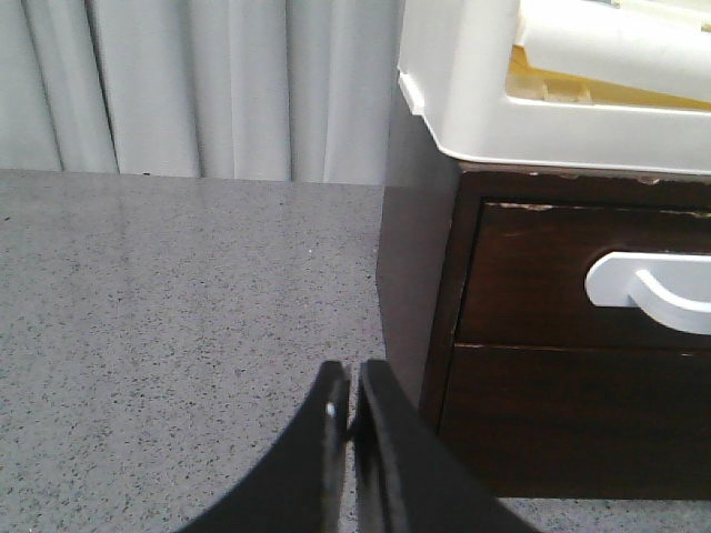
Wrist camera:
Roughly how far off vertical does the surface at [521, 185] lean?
About 1°.
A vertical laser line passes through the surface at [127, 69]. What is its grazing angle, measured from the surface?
About 2°.
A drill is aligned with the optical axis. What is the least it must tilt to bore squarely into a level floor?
About 59°.
